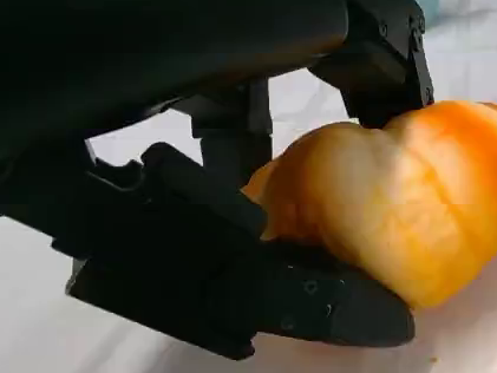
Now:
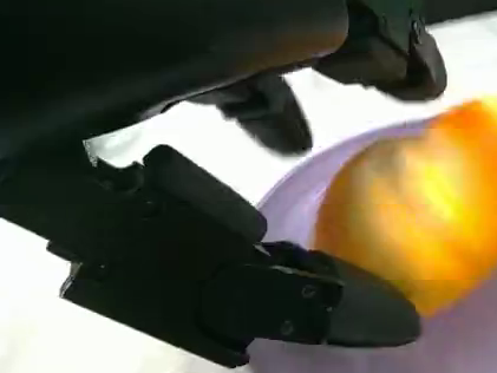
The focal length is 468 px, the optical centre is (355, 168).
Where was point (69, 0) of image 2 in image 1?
on the gripper
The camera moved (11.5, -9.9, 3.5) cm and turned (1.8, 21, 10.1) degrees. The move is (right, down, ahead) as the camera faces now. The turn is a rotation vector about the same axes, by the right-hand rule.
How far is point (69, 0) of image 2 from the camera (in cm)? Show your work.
Same point in image 1: it moves with the camera, so can't triangulate
Depth: about 5.4 cm
